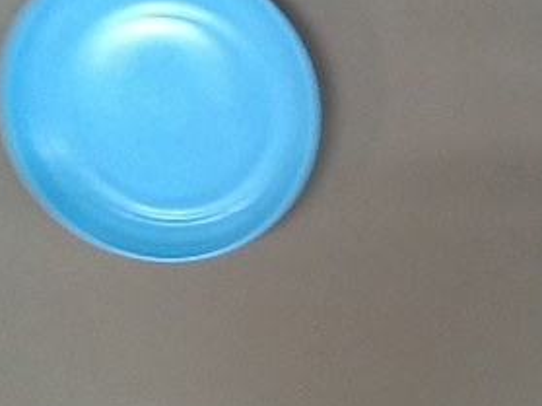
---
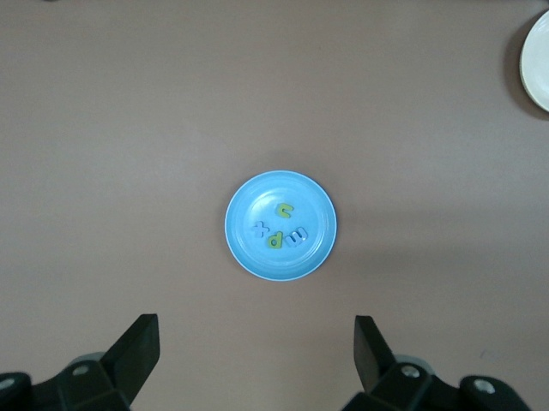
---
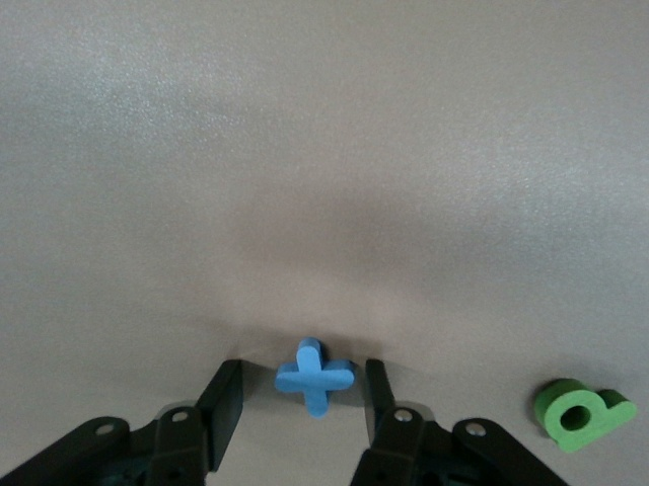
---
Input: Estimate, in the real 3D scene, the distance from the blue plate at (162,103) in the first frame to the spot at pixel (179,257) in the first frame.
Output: approx. 10.2 centimeters
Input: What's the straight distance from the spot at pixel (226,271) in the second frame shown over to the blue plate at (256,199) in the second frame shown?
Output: approx. 14.8 centimeters
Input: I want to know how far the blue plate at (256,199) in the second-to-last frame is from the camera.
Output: approx. 61.1 centimeters
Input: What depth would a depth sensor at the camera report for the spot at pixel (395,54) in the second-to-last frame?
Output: approx. 60.0 centimeters
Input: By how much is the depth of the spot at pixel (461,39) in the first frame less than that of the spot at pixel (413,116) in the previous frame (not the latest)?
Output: 13.9 centimeters
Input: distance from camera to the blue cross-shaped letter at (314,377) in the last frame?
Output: approx. 14.4 centimeters
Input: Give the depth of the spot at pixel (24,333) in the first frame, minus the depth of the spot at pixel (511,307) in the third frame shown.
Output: 42.6 centimeters
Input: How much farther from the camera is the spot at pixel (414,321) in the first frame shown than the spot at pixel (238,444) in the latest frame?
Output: 37.4 centimeters
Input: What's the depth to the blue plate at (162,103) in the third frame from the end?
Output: approx. 49.9 centimeters
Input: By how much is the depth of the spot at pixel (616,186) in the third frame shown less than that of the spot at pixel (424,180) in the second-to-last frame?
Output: 47.7 centimeters
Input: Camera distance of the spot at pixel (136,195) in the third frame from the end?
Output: approx. 52.0 centimeters
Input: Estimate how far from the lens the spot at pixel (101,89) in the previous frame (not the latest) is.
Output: approx. 60.4 centimeters
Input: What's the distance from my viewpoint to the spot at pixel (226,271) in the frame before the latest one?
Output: approx. 62.8 centimeters
